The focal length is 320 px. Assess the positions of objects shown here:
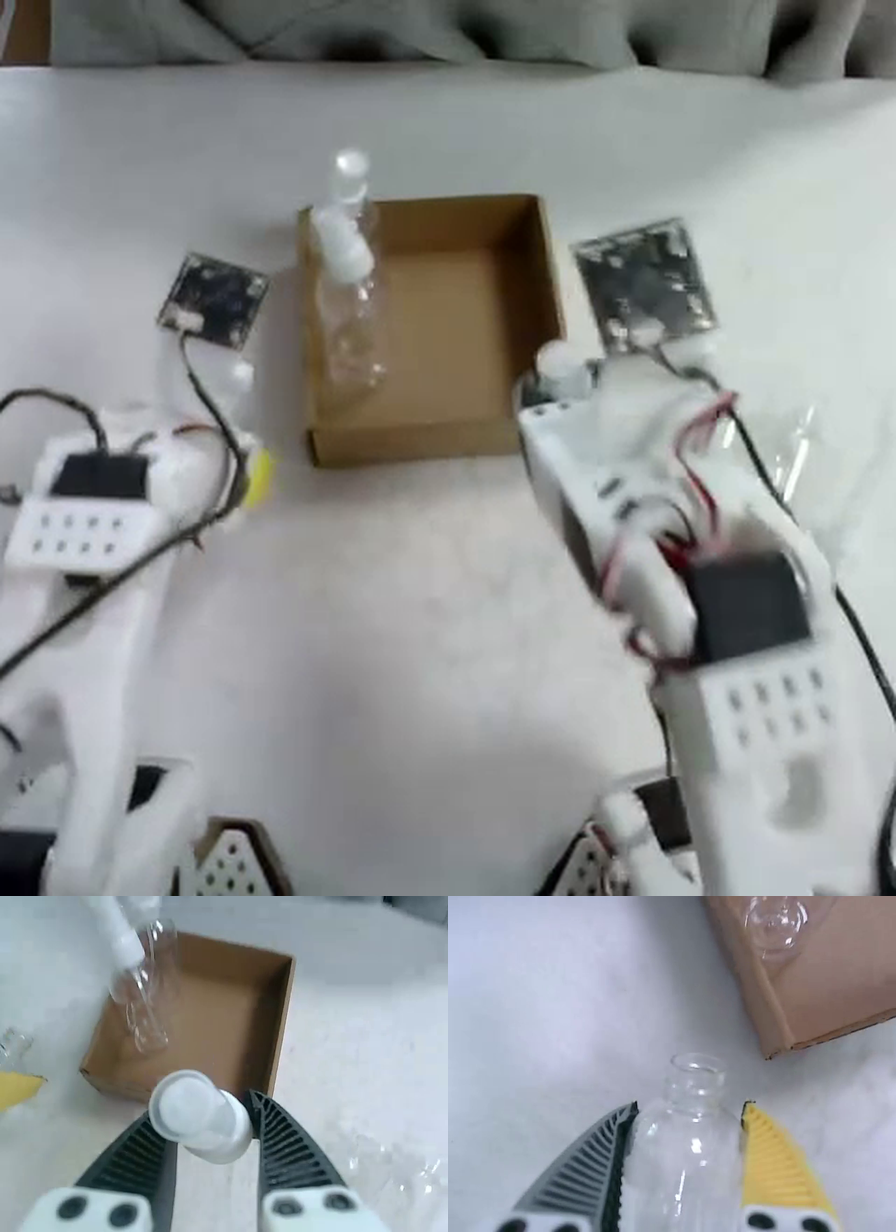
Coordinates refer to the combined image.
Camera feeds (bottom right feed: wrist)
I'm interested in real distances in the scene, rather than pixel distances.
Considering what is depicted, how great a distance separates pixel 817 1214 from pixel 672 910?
7.69 inches

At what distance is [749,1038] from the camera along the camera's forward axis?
19.4 centimetres

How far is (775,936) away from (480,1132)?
0.228m

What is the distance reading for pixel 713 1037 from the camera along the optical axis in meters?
0.198

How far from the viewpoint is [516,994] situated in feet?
0.733

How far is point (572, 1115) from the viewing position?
20.7 centimetres

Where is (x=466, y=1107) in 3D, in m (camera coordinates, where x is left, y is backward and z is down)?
(0.143, -0.220, 0.029)

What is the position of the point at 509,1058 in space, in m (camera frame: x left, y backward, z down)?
(0.113, -0.219, -0.004)

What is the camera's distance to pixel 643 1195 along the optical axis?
0.342 feet

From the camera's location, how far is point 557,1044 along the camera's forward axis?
0.215m

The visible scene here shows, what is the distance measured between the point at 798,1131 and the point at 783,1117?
1.1 centimetres

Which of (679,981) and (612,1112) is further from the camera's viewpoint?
(679,981)

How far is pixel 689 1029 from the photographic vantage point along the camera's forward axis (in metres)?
0.201

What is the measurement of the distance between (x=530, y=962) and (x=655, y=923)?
0.093 meters

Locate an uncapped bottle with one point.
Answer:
(690,1151)

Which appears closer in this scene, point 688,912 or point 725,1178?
point 725,1178

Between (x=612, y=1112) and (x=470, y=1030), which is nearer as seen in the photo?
(x=612, y=1112)

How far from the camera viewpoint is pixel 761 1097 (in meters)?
0.189
